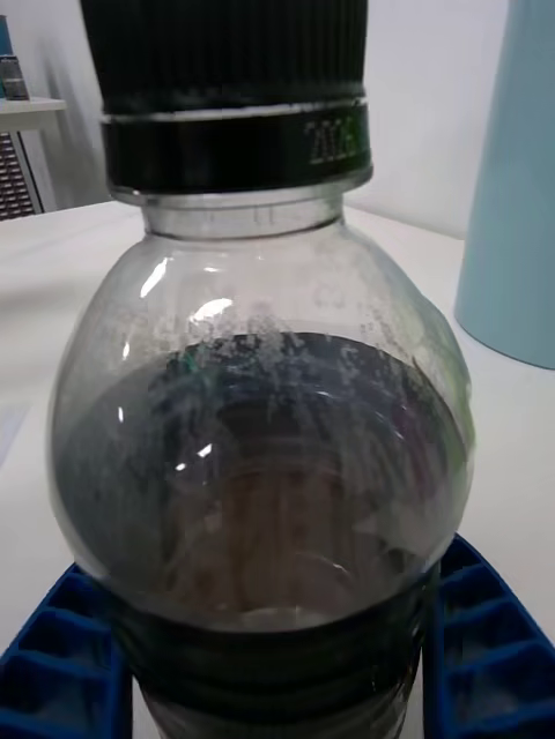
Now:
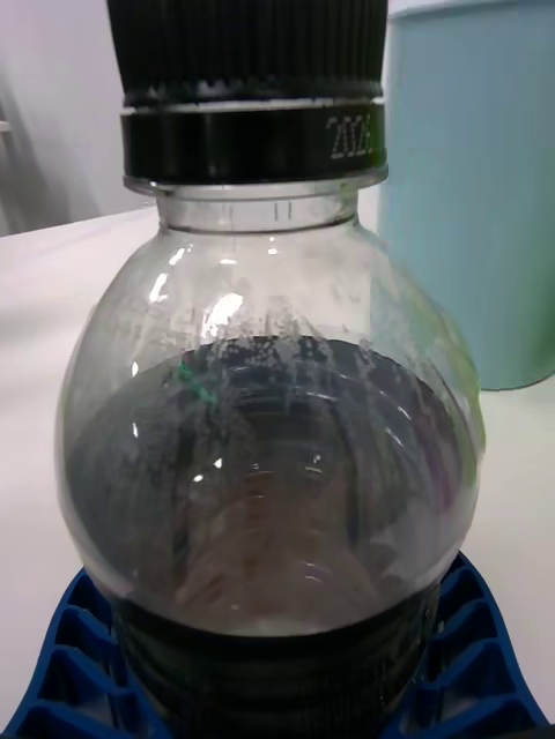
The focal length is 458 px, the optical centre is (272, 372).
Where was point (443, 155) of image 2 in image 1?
out of view
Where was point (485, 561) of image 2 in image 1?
out of view
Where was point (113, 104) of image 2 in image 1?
hidden
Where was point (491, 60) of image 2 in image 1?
out of view
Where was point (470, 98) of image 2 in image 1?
out of view
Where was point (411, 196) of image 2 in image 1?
[530, 156]
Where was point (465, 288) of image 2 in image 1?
out of view
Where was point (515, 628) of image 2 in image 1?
out of view
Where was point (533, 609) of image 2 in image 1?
out of view
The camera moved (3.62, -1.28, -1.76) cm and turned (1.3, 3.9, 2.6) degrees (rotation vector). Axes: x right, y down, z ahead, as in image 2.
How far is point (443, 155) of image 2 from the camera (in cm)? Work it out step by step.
Match in image 1: out of view, so can't triangulate
Depth by eye ≈ 25.5 cm
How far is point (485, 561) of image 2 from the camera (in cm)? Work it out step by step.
Match in image 1: out of view, so can't triangulate
Depth by eye ≈ 20.8 cm
